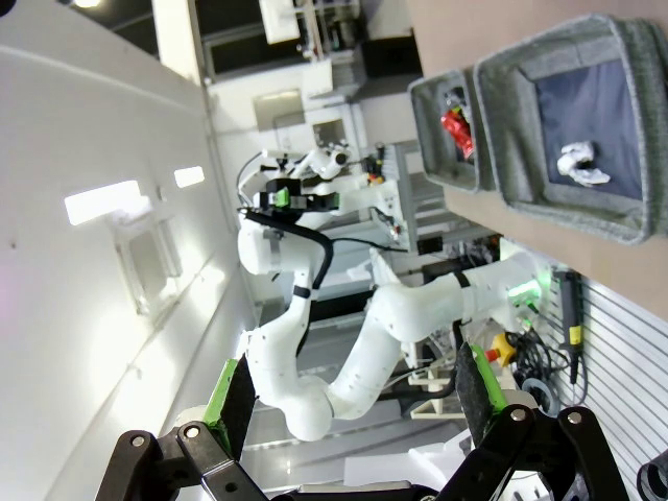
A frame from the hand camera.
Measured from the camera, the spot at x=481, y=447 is 8 cm away.
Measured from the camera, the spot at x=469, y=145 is 66 cm away.
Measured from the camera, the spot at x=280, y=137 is 565 cm away.
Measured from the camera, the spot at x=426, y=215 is 249 cm away.
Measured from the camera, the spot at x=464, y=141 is 68 cm away.
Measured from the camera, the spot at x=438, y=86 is 78 cm away.
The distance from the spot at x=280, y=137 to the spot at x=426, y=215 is 382 cm.
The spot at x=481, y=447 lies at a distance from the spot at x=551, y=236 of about 55 cm.
